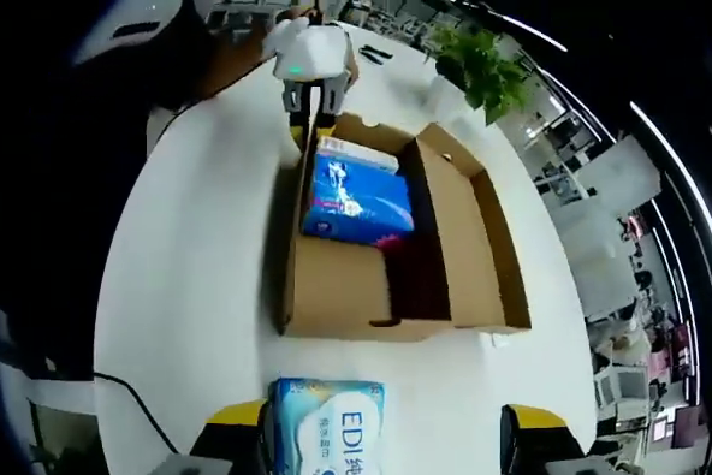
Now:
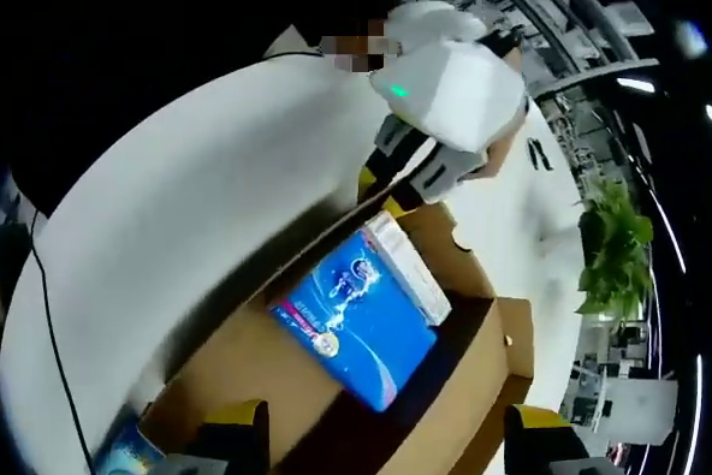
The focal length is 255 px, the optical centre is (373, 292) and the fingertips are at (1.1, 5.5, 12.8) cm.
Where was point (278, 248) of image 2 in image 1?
[282, 194]
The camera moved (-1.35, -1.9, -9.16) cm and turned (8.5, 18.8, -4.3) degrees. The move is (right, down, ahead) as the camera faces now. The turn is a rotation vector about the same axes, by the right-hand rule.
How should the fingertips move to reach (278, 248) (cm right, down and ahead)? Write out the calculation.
Same point in image 1: (282, 194)
Lens distortion: small
Without the rotation = (282, 194) rotated by (-8.5, -18.8, 4.3) degrees = (187, 211)
Parallax in x = 187 - 278 = -91 px
Pixels from centre = 187 - 373 = -186 px
Depth = (focal length · move right - pixels from centre · move ahead) / parallax = (255 · (-1.35) - (-186) · (-9.16)) / (-91) = (-344.25 - 1703.76) / (-91) = -2048.01 / (-91) = 22.5 cm
Right of the camera ≈ -8.9 cm
Down from the camera ≈ -4.2 cm
Offset = (right, down, depth) - fingertips = (-8.9, -4.2, 22.5) - (1.1, 5.5, 12.8) = (-10.0, -9.7, 9.7) cm
Is that point where the fingertips would close? no
